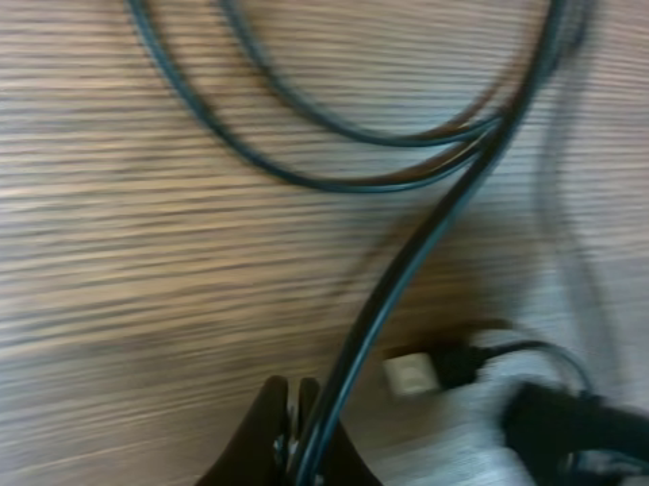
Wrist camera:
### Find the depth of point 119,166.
10.2 cm

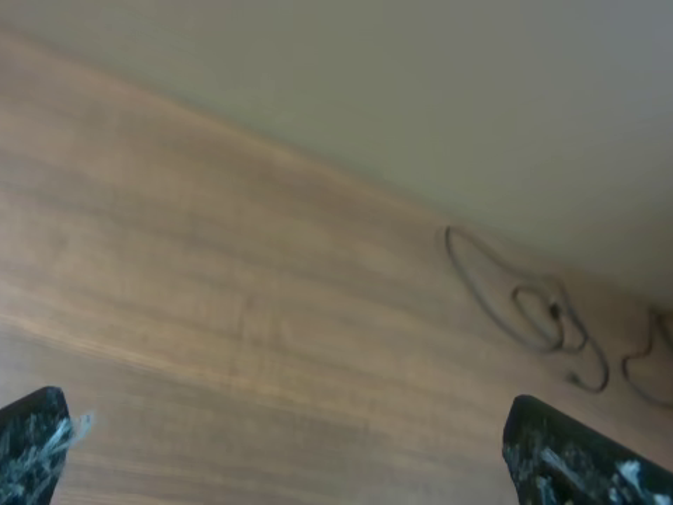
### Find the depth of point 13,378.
27.8 cm

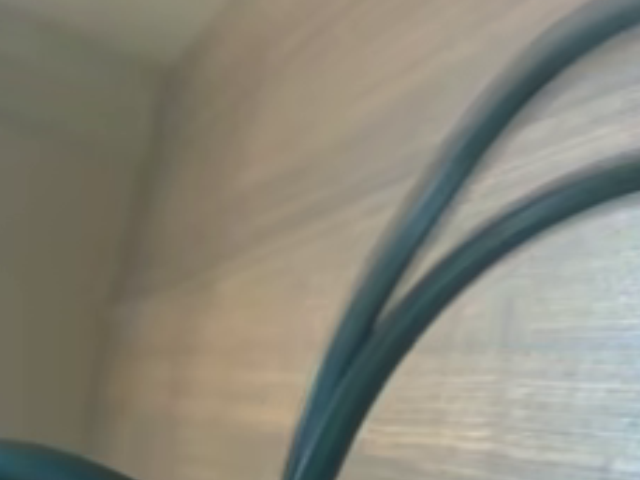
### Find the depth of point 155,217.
90.6 cm

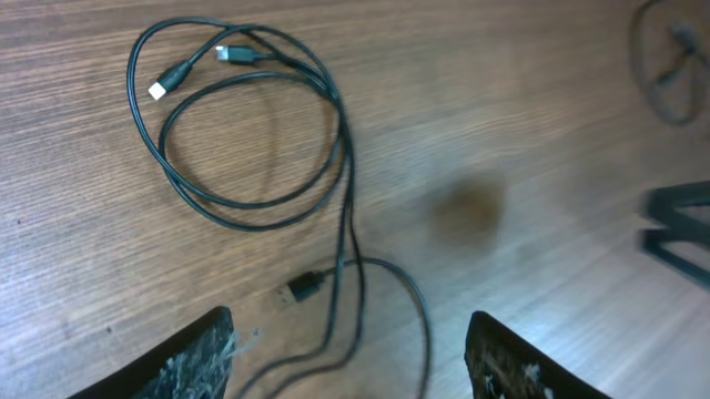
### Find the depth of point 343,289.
24.1 cm

